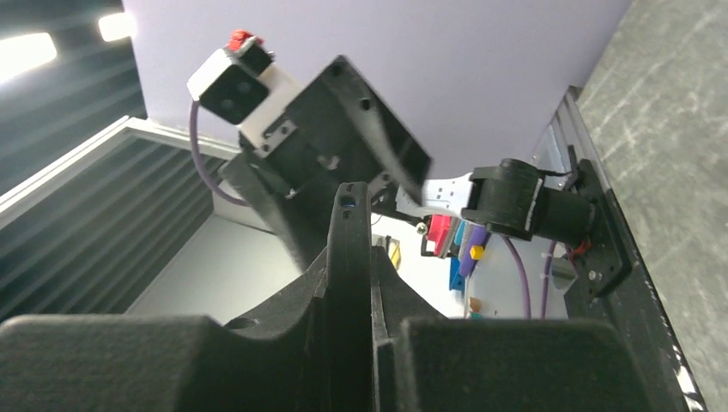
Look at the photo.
Question: Point (545, 25): less than 11 inches from camera?
Answer: no

Question: depth of point (123, 287)
No need to be exact.
Answer: 108 inches

Question: Please tell me the depth of point (491, 85) as seen from the camera. No need to be exact.
Answer: 26 inches

Question: In three-dimensional space, how far apart are point (496, 287) and point (491, 85)? No need to be exact.
Answer: 16 inches

Question: Where along the depth axis is point (496, 287), counting from the camera? No need to be exact.
Answer: 30 inches

Question: Work out how far point (329, 56) is from the camera's viewpoint. No need to be exact.
Answer: 27 inches

